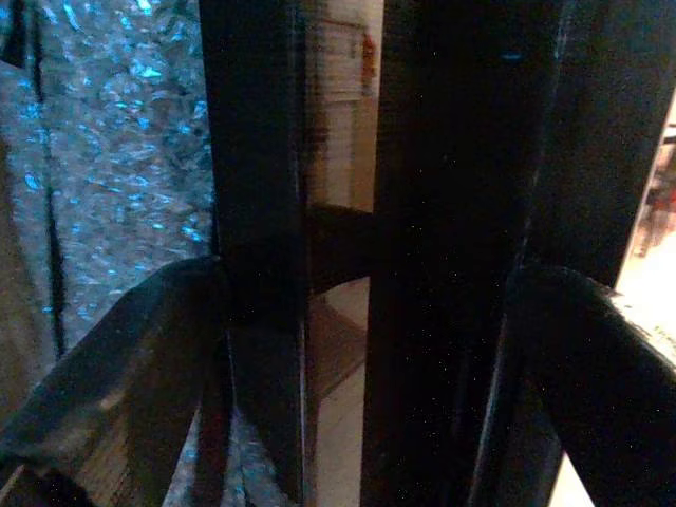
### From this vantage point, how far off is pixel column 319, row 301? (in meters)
That's 0.09 m.

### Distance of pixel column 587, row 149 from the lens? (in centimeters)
I'd say 9 cm.

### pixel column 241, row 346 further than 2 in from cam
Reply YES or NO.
YES

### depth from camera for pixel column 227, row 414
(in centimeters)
10 cm.

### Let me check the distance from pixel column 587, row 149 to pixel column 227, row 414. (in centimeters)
It's about 10 cm.

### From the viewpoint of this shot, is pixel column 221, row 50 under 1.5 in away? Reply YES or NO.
NO

